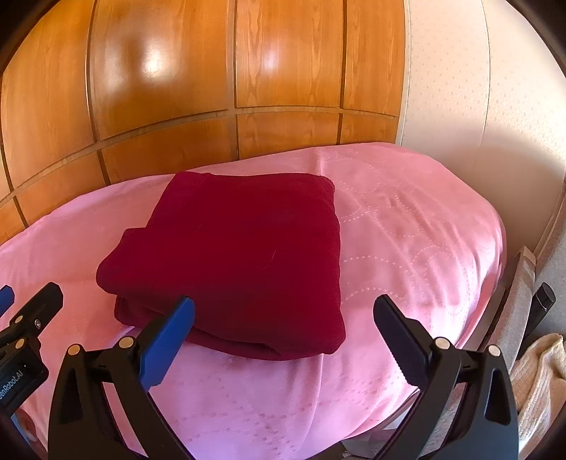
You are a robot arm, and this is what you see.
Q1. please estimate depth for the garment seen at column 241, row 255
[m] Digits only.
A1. 0.184

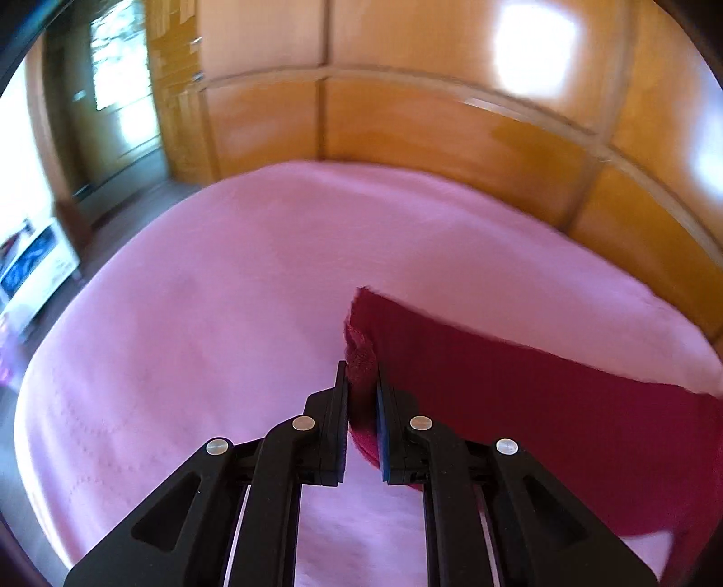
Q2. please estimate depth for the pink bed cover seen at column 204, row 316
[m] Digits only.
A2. 0.160

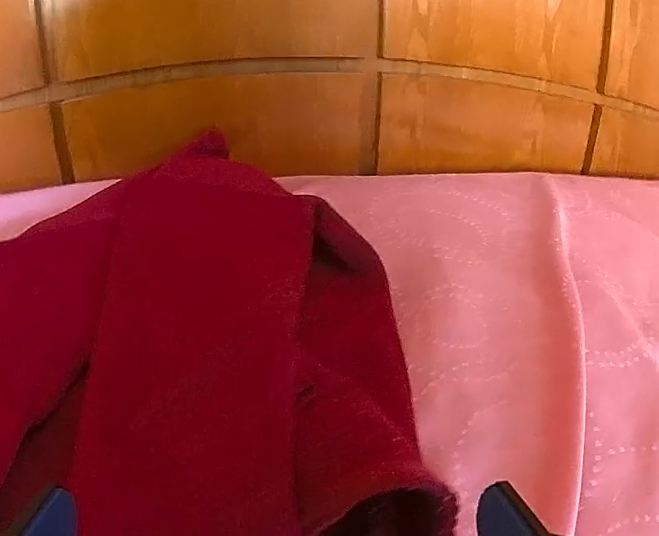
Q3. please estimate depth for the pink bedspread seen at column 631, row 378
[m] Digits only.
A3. 0.316

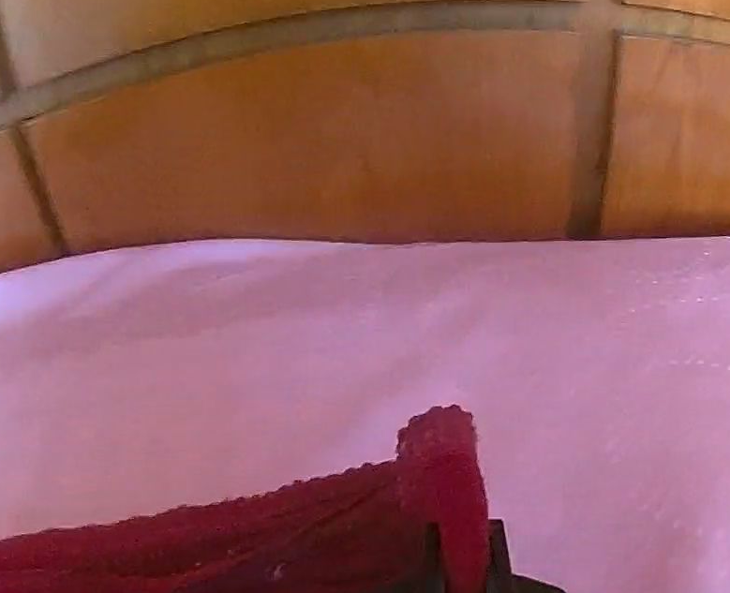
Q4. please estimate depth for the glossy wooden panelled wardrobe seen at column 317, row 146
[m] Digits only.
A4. 0.370

